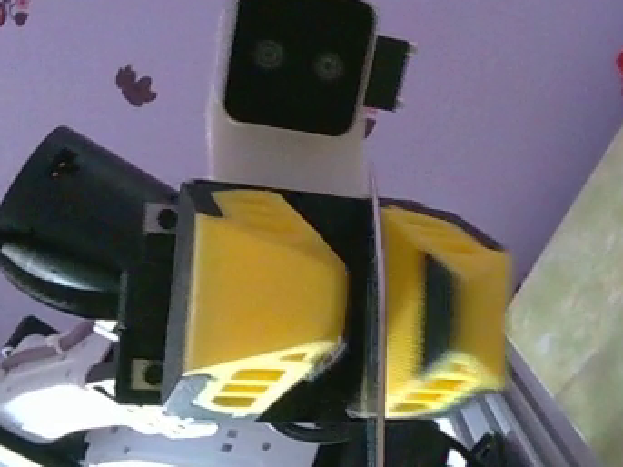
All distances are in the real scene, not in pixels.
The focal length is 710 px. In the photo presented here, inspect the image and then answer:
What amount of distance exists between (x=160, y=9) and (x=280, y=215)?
580mm

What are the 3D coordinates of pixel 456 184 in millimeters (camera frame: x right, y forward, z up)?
(150, 722, 50)

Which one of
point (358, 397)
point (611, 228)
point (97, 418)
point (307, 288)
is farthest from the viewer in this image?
point (611, 228)

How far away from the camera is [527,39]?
0.689 m

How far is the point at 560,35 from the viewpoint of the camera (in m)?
0.688

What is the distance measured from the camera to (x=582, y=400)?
472 millimetres

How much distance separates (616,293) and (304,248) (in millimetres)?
418

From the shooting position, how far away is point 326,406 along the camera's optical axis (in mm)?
204

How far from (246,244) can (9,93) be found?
25.27 inches

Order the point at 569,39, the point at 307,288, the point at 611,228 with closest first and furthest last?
1. the point at 307,288
2. the point at 611,228
3. the point at 569,39

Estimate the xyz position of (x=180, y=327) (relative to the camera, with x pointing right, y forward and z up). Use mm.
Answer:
(-28, 154, -20)

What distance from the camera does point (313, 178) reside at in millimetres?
216

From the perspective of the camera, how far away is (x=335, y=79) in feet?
0.692

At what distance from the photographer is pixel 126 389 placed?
0.204 metres

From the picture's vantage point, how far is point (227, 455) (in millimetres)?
448

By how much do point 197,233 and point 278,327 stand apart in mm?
29

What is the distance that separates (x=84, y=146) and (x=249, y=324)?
0.542 ft

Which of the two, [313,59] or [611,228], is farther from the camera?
[611,228]

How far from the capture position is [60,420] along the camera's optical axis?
46.1cm

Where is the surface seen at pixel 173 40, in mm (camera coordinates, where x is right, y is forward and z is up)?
(-131, 694, 185)

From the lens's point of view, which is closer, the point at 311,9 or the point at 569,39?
the point at 311,9

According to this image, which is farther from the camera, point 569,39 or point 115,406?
point 569,39
